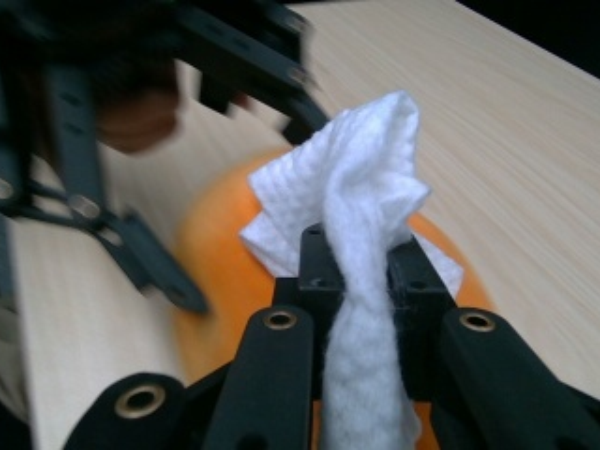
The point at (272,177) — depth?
Around 11.2 cm.
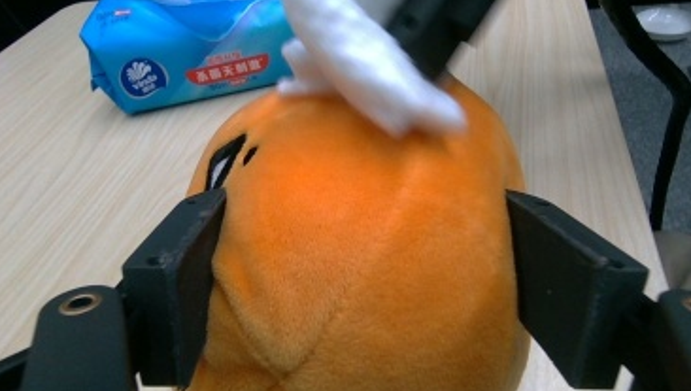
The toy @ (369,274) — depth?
Around 6.8 cm.
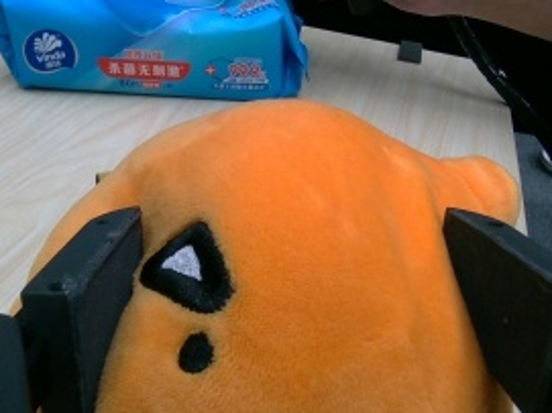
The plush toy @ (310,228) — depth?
Around 7.9 cm.
